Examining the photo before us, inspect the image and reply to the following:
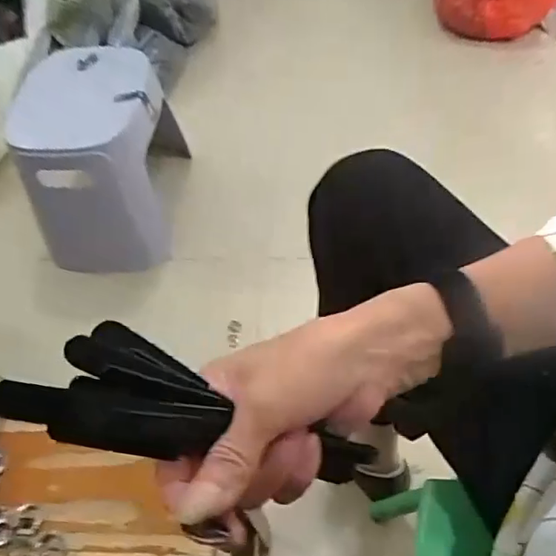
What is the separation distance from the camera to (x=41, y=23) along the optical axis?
120.5cm

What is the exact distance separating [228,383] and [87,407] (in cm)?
6.2

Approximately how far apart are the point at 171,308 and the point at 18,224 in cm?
34.7

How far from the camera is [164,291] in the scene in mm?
1049

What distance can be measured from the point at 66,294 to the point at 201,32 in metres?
0.82

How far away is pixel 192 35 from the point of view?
4.910 ft

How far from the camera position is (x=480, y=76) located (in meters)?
1.37

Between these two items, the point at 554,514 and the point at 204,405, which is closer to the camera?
the point at 204,405

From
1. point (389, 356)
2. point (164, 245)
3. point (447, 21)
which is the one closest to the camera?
point (389, 356)

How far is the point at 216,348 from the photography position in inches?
43.24

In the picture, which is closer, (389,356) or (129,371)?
(129,371)

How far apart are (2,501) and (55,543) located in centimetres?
5.0

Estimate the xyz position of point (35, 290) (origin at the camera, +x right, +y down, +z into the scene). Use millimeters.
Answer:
(-465, 30, 1075)

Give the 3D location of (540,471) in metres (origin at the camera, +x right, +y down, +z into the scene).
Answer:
(0.180, 0.133, 0.349)

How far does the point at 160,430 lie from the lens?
0.24m

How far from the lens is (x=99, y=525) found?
1.150ft

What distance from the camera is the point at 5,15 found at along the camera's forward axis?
1.34 m

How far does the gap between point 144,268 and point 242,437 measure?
2.740 ft

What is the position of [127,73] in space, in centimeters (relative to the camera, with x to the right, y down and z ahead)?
(-26.5, -35.6, 103.0)

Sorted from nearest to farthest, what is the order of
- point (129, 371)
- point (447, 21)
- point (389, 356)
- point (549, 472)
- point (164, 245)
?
point (129, 371) → point (389, 356) → point (549, 472) → point (164, 245) → point (447, 21)

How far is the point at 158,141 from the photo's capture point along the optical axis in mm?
1192

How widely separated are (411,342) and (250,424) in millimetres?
89

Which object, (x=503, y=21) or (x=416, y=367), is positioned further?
(x=503, y=21)
